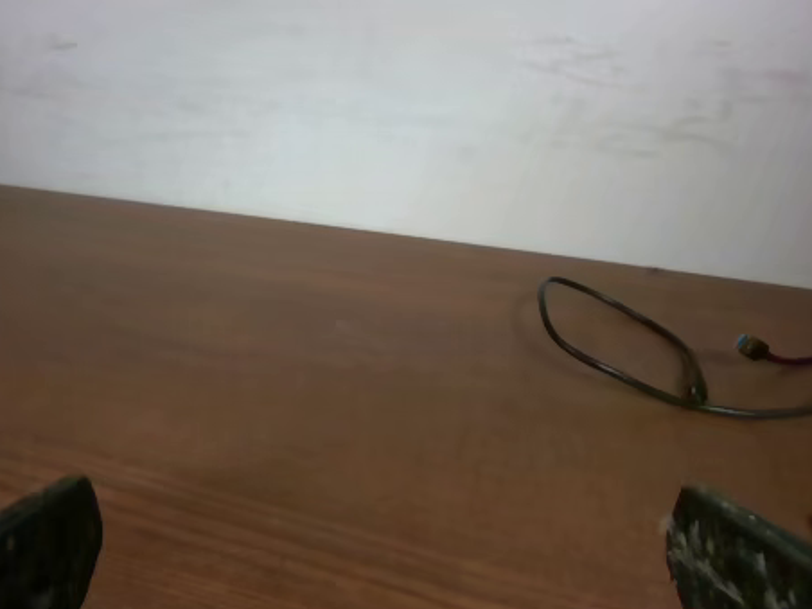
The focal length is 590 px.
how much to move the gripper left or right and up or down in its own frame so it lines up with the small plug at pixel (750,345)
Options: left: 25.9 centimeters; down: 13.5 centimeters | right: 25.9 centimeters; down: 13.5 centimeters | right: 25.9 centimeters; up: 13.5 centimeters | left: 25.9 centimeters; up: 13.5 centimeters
right: 25.9 centimeters; down: 13.5 centimeters
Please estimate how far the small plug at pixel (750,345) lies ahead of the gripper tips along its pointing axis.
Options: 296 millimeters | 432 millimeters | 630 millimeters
296 millimeters
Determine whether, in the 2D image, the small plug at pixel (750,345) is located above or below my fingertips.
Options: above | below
above
